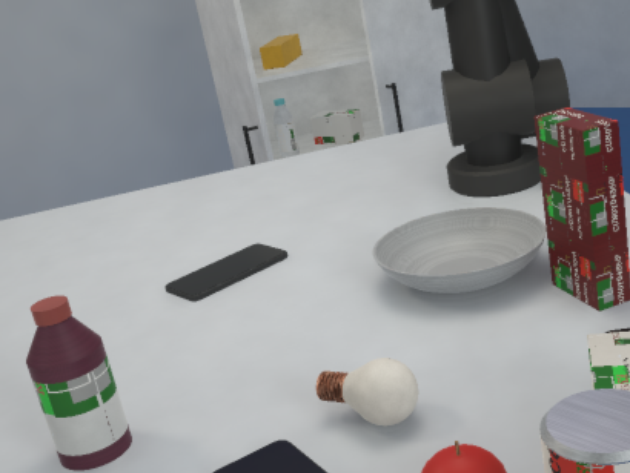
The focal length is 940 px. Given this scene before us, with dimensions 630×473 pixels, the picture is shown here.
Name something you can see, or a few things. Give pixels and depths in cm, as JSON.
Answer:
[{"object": "bulb", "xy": [374, 390], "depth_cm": 74.3}, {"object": "bottle", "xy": [76, 387], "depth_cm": 77.5}, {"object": "box", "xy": [584, 206], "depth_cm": 85.2}]

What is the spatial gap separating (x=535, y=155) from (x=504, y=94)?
0.337 ft

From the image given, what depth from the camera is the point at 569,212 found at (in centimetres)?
88.1

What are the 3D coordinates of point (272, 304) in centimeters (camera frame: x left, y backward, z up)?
(4.6, -104.6, -7.6)

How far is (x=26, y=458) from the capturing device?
838 mm

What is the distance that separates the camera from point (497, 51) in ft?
3.94

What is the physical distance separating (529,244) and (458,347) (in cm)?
19.5

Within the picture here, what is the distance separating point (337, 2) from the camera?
2.76m

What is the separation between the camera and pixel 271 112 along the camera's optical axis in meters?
2.84

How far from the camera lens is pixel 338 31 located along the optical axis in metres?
2.78

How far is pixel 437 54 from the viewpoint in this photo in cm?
244.1

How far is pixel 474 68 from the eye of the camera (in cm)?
120.8

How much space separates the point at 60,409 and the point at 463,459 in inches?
13.73

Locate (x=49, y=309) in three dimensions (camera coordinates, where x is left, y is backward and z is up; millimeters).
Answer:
(212, -768, -59)
